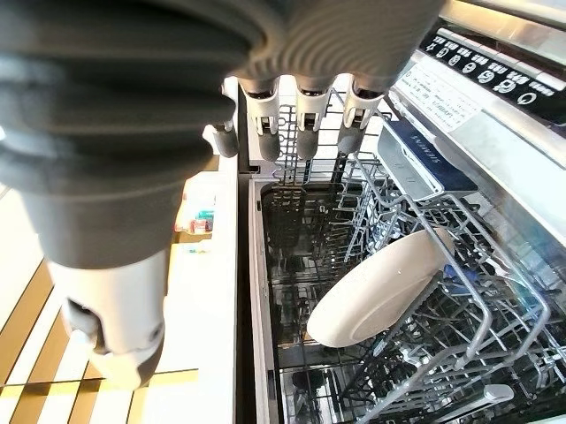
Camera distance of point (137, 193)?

5.1 centimeters.

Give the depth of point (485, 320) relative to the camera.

17.1 centimeters.

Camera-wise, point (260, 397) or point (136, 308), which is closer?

Point (136, 308).

